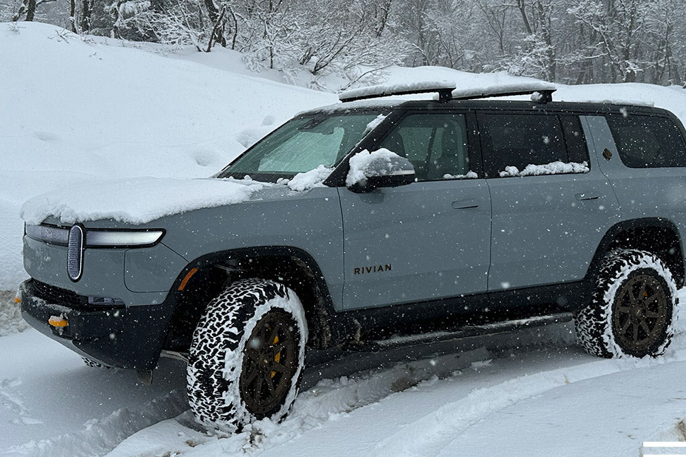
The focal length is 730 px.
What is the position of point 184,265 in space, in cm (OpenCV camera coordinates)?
(-79, 18, 361)

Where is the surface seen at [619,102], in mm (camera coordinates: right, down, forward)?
(2159, -988, 5660)

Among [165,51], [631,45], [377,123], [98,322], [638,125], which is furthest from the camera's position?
[631,45]

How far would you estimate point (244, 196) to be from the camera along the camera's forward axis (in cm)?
380

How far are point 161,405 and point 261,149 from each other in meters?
1.83

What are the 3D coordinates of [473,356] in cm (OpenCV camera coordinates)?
(99, 97, 552)

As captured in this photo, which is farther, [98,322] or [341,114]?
[341,114]

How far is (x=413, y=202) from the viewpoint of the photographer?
4.34 meters

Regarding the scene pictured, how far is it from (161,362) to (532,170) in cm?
291

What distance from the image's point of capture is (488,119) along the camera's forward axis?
193 inches

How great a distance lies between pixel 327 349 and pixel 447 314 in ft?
2.58

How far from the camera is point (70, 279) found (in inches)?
143

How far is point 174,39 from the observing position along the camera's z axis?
1776 centimetres

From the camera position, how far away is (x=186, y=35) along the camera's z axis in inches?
695

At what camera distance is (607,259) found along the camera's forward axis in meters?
5.36

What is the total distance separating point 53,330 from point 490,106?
307cm

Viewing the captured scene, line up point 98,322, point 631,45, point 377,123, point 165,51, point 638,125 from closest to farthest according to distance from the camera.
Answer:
1. point 98,322
2. point 377,123
3. point 638,125
4. point 165,51
5. point 631,45

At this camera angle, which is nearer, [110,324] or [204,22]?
[110,324]

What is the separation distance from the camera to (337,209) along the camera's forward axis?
13.3 feet

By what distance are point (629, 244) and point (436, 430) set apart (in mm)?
2686

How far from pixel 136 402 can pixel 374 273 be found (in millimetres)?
1584

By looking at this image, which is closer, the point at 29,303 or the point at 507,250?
the point at 29,303

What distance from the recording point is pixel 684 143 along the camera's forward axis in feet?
19.4
